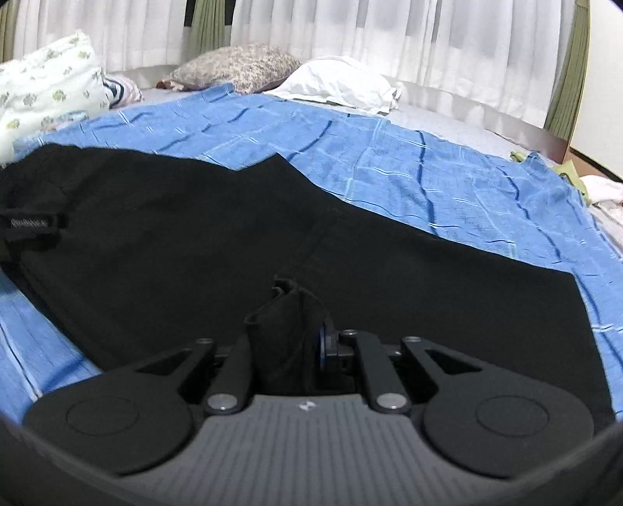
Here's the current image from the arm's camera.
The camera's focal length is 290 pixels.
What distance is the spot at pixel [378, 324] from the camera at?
0.17 m.
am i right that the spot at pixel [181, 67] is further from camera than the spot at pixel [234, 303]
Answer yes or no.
Yes.
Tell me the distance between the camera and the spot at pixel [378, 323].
0.17 m.
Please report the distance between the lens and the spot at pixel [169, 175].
0.27 m.
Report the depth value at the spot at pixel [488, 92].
1.24 m.
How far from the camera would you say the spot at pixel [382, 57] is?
1.34 m.
